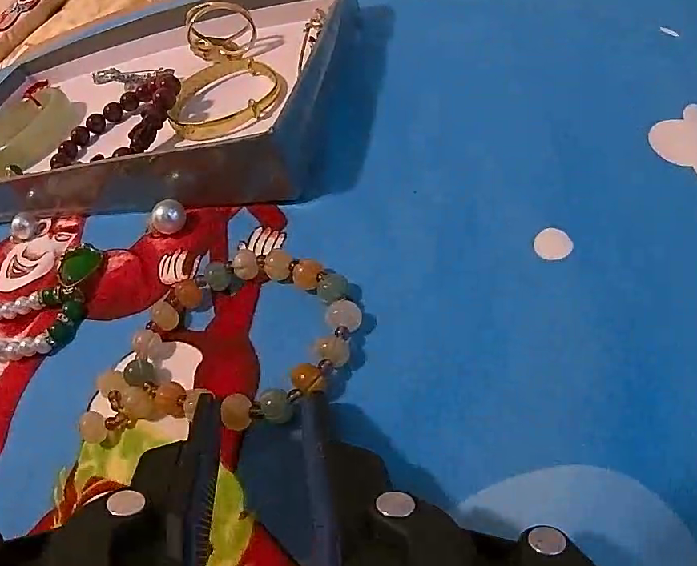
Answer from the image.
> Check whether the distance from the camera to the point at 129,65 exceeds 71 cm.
No
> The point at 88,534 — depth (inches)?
The point at 88,534 sits about 2.4 in away.
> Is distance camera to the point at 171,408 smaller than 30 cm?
Yes
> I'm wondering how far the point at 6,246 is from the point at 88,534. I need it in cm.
I'd say 21.5 cm.
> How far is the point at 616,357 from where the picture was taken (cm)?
It's roughly 12.0 cm from the lens.
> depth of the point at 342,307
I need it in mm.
That's 144 mm.
